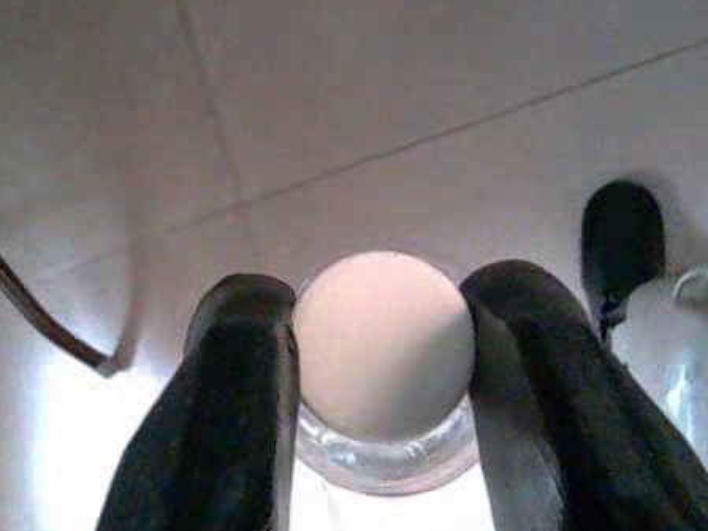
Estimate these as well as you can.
Using depth, how far is the spot at pixel [491, 275] from the round pale cap located at [382, 344]? It's about 1.9 centimetres.
What distance is there between the spot at pixel [284, 152] and the spot at pixel [490, 465]? Looks like 55.9 centimetres.
Distance between the spot at pixel [377, 422] and the spot at pixel [2, 248] please It comes to 72.9 centimetres.
How far away from the viewer does the round pale cap located at [382, 344] sit? The camera is 9.0 centimetres from the round pale cap located at [382, 344].
Which one's nearer, the spot at pixel [284, 152] or the spot at pixel [377, 422]? The spot at pixel [377, 422], by the look of it.
dist the spot at pixel [442, 148] to the spot at pixel [536, 130]? Approximately 8.4 centimetres.
camera to the spot at pixel [536, 130] distance pls 58.3 centimetres, roughly.
I want the depth gap: how far behind the spot at pixel [490, 465] is the spot at pixel [442, 148]? It's 50.9 centimetres farther away.
